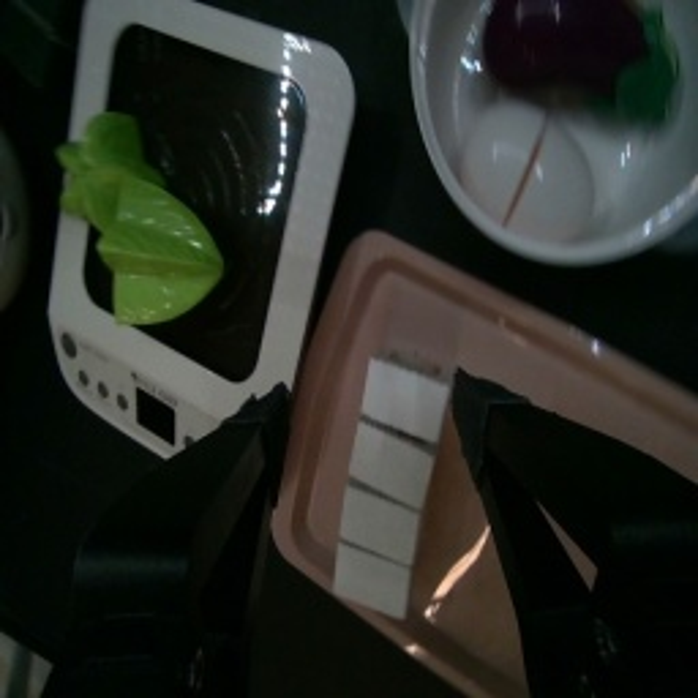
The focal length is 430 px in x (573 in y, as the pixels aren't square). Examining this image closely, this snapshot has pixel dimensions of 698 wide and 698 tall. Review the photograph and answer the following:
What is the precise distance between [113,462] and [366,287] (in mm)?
193

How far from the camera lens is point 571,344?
20.3cm

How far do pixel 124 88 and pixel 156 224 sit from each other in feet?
0.244

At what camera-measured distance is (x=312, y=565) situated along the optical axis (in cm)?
23.4

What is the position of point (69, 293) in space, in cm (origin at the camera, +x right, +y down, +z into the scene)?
(-16.1, -2.3, 24.3)

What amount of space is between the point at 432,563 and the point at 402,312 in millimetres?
102

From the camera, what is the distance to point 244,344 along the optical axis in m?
0.216

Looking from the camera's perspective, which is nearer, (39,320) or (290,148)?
(290,148)

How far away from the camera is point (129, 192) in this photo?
19.3 centimetres

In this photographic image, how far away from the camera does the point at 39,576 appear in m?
0.311

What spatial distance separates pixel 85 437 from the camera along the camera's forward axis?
0.937ft

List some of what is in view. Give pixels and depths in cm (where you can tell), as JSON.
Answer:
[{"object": "white bowl", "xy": [560, 124], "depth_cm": 18.4}, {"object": "green pepper", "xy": [137, 224]}]

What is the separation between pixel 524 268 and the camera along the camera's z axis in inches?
8.20

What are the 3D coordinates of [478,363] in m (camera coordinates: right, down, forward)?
(0.064, 0.007, 0.217)

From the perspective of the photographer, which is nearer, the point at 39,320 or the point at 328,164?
the point at 328,164

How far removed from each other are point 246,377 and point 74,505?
0.569 feet

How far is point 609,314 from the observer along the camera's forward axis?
0.200 metres
